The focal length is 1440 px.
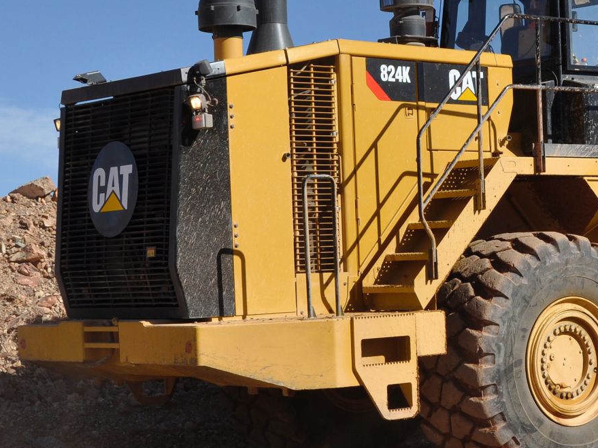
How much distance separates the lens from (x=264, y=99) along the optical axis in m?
8.53

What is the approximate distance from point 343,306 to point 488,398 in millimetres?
1031

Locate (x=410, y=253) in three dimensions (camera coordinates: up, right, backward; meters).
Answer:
(-0.18, 0.68, -8.79)

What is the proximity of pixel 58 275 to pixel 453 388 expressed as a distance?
267 cm

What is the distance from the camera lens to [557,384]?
8726mm

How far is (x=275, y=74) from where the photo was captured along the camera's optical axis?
28.1ft

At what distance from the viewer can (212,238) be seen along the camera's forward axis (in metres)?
8.32

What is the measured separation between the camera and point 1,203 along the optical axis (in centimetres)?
1604

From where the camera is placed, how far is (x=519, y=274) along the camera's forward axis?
847 centimetres

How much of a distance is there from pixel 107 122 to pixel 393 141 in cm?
173

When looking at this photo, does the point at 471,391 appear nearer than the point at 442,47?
Yes

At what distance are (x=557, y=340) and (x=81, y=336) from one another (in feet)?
9.25

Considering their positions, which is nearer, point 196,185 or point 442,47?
point 196,185

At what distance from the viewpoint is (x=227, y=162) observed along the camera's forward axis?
8.35 metres

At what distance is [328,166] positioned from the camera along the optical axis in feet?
28.6

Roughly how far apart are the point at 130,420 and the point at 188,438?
72 centimetres

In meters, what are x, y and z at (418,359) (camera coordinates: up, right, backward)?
(-0.79, 0.70, -8.47)

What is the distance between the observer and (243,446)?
10652 millimetres

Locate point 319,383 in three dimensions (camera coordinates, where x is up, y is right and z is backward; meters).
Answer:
(-0.88, 0.12, -8.01)

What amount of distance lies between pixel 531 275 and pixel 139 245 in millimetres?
2306

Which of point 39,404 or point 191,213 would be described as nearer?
point 191,213
